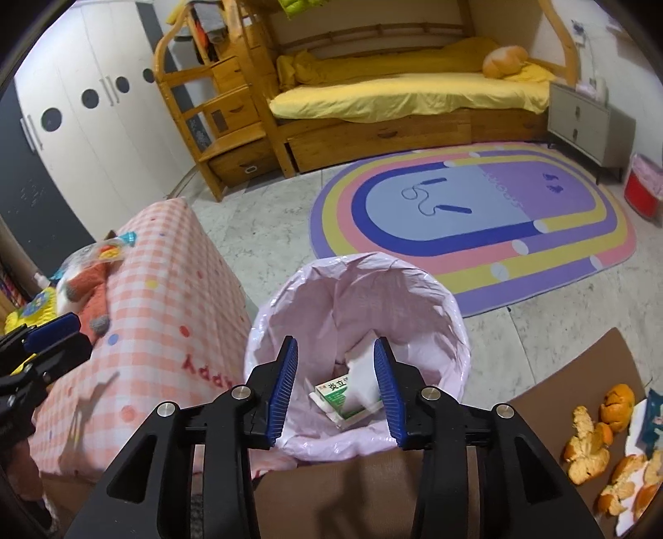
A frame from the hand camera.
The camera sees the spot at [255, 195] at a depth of 122.2 cm.
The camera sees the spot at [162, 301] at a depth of 24.1 cm.
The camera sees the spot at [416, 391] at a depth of 8.1 cm.
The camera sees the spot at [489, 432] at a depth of 6.1 cm.
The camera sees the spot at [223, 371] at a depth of 27.3 cm.
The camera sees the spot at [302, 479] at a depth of 17.5 cm.
